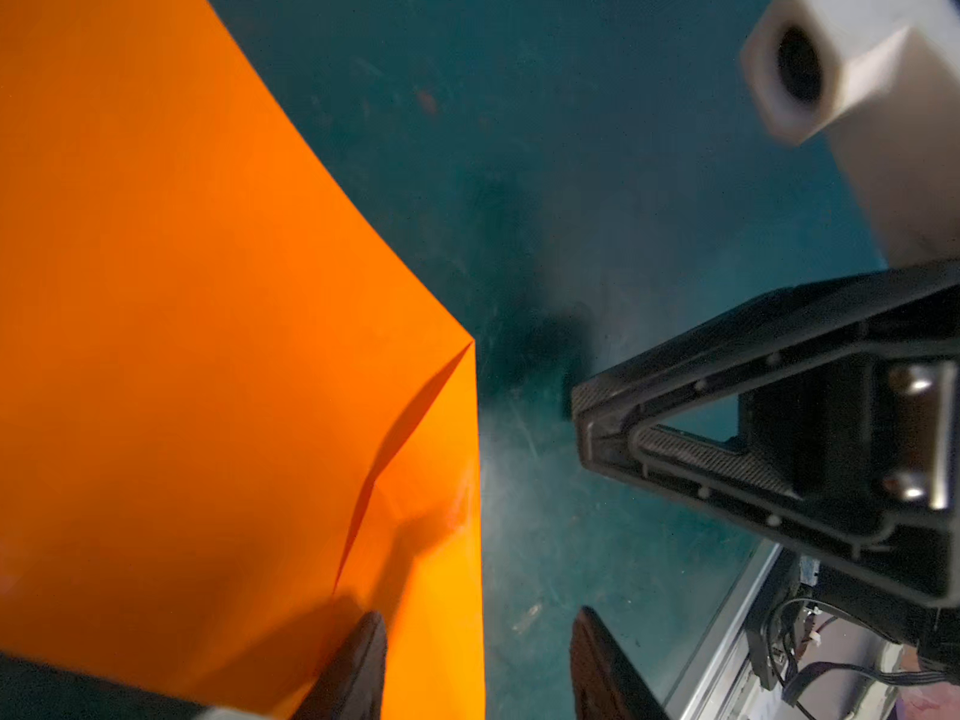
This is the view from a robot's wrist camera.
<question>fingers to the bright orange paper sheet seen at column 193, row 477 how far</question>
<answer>69mm</answer>
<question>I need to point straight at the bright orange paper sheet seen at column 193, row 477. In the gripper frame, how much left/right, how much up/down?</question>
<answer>left 60mm, up 32mm</answer>
